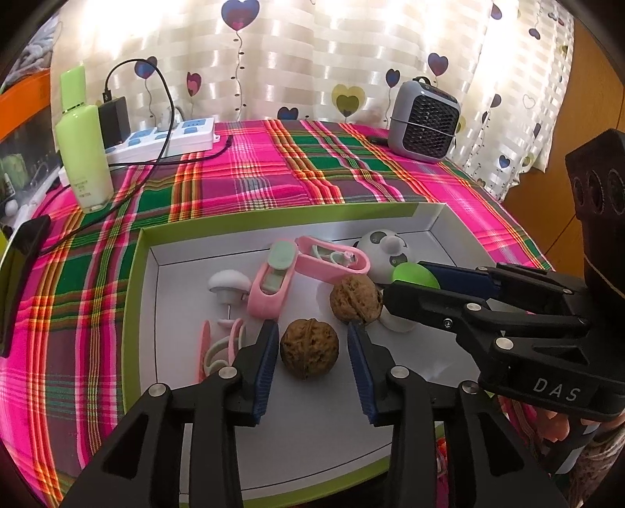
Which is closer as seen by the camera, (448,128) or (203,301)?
(203,301)

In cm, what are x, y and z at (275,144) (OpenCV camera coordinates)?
(-5.1, -16.4, 29.4)

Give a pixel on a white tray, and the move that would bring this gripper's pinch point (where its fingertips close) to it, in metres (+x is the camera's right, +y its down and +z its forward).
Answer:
[273, 220], offset (-0.024, -0.063, 0.017)

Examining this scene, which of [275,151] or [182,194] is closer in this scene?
[182,194]

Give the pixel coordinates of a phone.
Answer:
[19,273]

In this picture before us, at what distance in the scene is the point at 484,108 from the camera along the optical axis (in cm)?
43.4

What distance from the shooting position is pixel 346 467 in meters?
0.085

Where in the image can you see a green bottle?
(84, 156)

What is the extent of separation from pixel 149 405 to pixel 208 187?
199mm

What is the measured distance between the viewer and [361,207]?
0.537 feet

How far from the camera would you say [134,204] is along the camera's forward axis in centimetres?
18.1

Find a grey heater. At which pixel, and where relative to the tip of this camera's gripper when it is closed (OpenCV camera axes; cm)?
[423, 121], offset (16.8, -25.4, 15.9)

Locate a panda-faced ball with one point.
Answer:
(381, 254)

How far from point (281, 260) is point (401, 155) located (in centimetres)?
31.6

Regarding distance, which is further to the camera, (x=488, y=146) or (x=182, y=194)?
(x=488, y=146)

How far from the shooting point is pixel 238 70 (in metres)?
0.298

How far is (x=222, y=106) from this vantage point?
0.341 meters

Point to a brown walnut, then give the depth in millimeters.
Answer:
[309, 353], 103 millimeters

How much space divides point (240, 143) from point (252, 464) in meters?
0.338

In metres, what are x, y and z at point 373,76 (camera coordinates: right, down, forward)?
(0.124, -0.389, 0.371)

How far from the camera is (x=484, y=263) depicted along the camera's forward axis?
0.160 m

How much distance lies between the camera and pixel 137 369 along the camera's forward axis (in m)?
0.080

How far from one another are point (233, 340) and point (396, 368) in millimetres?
74
